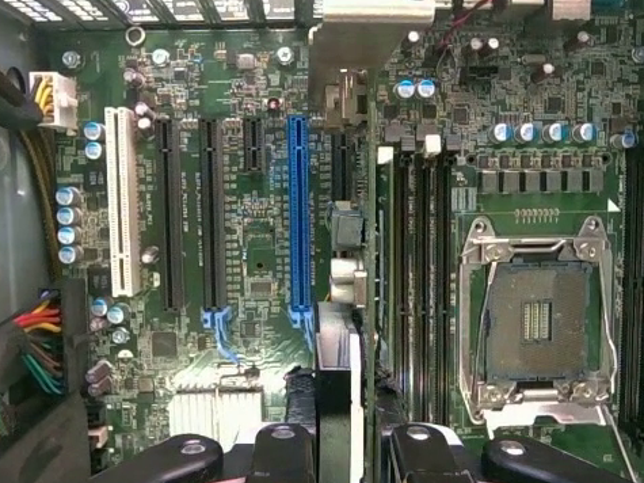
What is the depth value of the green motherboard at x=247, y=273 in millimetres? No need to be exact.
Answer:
258
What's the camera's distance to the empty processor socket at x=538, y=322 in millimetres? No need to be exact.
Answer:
265
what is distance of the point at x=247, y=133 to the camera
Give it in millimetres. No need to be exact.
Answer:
242
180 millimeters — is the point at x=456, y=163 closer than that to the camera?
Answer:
no
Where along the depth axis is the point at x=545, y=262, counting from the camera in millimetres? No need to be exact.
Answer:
262
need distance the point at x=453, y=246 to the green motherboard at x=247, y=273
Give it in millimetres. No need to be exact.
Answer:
100
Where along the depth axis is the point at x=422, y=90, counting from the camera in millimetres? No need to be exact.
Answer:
243
